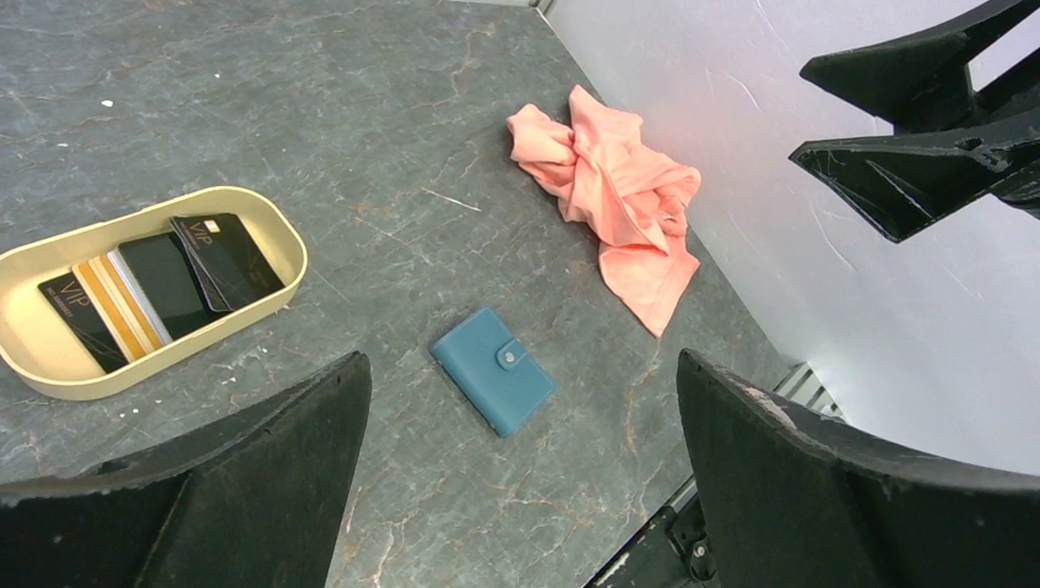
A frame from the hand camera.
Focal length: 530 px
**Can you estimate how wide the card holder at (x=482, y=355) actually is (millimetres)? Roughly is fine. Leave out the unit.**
73

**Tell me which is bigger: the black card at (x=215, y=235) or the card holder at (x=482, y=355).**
card holder

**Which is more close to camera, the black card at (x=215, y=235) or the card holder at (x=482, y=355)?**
black card

